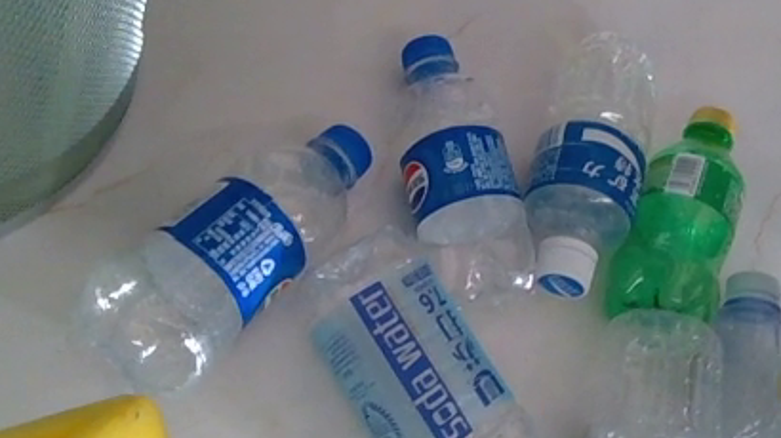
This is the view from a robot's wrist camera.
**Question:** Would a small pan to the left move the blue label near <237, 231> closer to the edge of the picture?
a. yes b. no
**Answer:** b.

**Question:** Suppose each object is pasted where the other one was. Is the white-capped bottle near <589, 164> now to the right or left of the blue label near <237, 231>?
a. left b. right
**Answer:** a.

